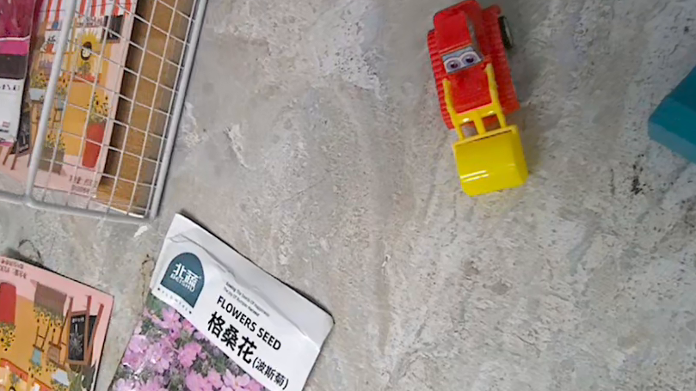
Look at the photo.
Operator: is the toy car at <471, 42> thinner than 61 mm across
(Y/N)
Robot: Y
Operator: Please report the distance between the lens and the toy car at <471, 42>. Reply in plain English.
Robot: Looking through the camera, the toy car at <471, 42> is about 218 mm away.
